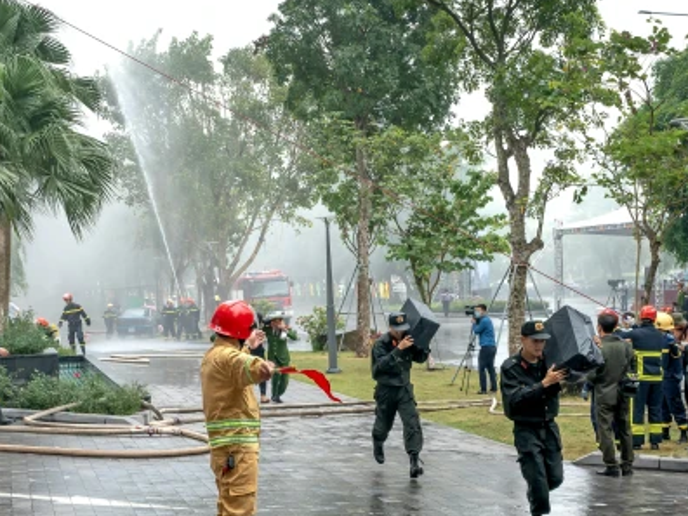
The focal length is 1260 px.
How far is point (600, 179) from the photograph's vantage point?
80.3 ft

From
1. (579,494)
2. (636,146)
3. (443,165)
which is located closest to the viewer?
(579,494)

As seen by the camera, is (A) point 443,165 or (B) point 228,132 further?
(B) point 228,132

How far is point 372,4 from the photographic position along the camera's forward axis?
30.4 m

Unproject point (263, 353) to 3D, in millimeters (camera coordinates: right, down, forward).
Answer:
(-1291, 1530, 20124)

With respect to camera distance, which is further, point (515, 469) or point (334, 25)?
point (334, 25)

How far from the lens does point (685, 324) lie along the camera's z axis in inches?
624

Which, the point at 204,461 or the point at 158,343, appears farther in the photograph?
the point at 158,343

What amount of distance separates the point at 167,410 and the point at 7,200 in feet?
19.2

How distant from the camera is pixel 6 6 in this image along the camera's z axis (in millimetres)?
24190

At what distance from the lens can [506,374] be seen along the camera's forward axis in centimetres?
923

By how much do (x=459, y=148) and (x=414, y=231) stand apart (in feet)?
11.1

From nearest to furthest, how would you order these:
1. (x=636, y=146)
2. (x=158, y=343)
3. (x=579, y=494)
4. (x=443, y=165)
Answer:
(x=579, y=494) → (x=636, y=146) → (x=443, y=165) → (x=158, y=343)

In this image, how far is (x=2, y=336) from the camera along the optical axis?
2009 centimetres

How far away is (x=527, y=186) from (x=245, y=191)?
27945mm

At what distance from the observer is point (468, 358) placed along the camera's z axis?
2225cm

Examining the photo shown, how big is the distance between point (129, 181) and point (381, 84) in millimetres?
25219

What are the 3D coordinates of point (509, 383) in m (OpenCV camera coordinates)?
(1.22, 0.92, 9.19)

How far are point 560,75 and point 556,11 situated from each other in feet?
5.76

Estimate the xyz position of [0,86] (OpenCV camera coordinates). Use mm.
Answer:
(-5992, -3004, 22156)

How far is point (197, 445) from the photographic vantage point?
1387 cm

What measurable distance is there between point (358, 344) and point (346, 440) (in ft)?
55.3

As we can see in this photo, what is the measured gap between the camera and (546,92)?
21.3 metres
